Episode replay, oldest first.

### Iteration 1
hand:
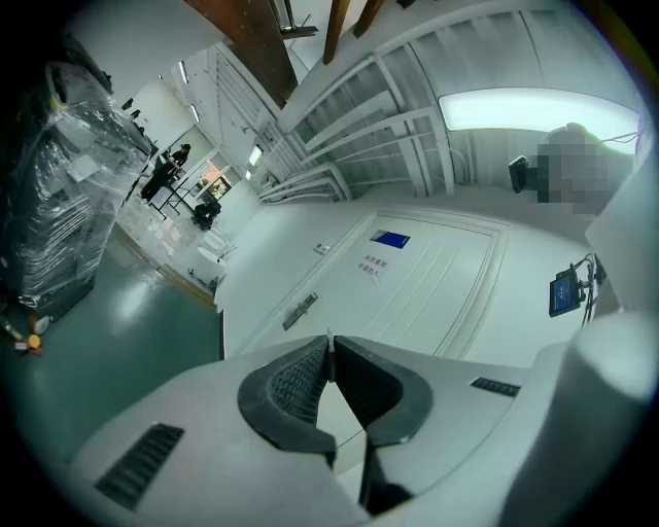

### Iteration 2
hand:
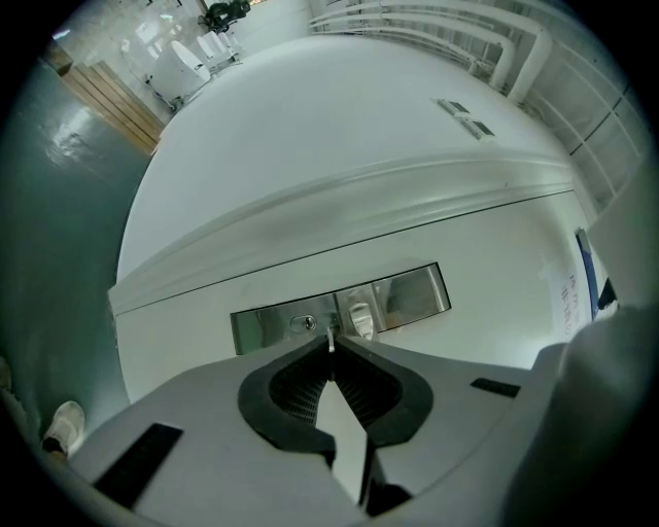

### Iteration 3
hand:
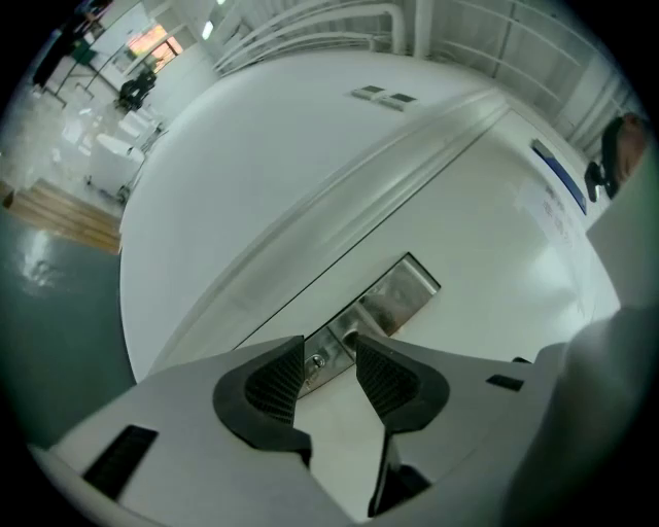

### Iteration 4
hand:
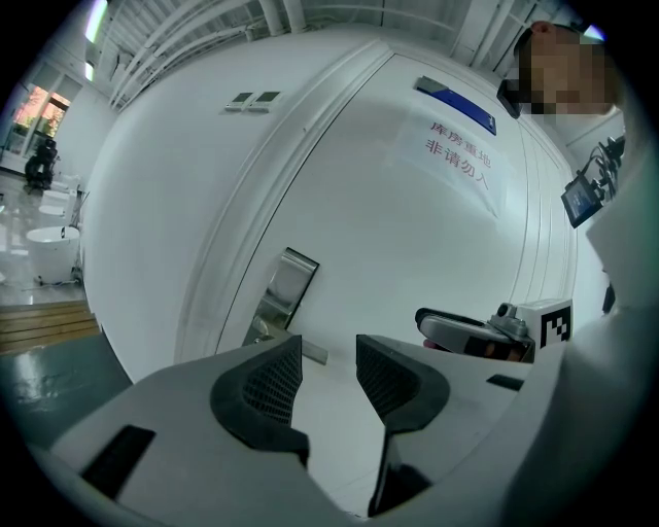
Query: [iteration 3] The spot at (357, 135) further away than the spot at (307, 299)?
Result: yes
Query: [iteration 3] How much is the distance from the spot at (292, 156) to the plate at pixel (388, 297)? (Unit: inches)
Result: The distance is about 11.6in.
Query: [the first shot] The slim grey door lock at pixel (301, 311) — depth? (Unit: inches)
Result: 42.6in, roughly.
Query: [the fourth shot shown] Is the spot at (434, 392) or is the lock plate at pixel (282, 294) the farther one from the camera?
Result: The farther one is the lock plate at pixel (282, 294).
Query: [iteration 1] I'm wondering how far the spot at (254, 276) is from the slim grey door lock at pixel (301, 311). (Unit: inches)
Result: Around 48.0in, point to point.
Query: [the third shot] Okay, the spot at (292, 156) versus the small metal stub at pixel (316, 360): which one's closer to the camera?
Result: Closer: the small metal stub at pixel (316, 360)
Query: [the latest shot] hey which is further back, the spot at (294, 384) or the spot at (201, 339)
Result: Looks like the spot at (201, 339).
